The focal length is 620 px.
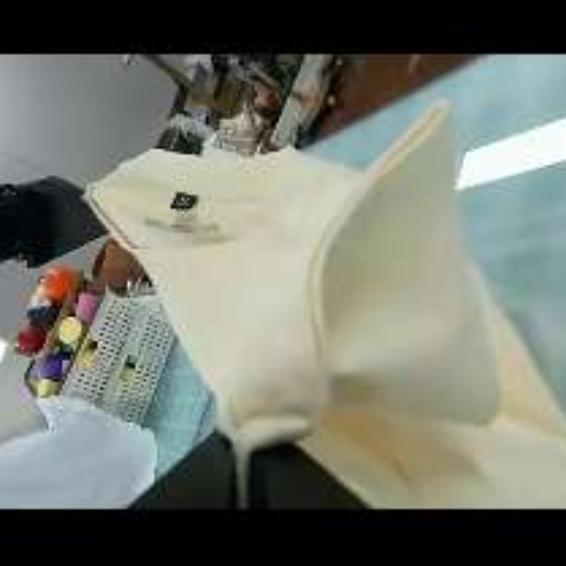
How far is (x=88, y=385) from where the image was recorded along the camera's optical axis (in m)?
1.173

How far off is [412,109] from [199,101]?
12.307 ft

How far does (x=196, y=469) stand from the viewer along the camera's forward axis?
0.482 ft

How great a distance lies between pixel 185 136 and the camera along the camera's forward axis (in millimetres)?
4275

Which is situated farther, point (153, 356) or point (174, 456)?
point (153, 356)

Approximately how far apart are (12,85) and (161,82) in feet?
3.183

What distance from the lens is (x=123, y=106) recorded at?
4.117 metres

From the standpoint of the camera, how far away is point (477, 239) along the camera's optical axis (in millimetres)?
544

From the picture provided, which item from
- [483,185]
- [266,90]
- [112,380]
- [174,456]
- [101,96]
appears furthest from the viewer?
[101,96]

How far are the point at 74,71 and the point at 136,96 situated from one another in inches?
16.66

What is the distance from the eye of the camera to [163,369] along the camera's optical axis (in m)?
1.154

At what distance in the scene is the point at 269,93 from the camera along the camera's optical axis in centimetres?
324.2

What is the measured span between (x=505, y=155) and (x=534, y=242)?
0.097 m

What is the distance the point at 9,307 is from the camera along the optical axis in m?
3.493

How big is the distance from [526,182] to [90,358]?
901 millimetres

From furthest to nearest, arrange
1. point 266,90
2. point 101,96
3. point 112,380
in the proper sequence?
point 101,96 > point 266,90 > point 112,380

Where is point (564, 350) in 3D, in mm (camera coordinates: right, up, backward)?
(195, -48, -446)

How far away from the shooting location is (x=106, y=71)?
4040 millimetres

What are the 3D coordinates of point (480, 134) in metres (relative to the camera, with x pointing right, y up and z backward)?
(0.176, 0.133, -0.580)

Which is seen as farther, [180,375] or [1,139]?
[1,139]

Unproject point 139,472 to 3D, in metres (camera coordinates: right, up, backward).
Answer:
(-0.236, -0.312, -0.994)

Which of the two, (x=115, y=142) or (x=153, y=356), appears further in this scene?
(x=115, y=142)

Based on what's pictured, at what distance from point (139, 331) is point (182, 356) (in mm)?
144
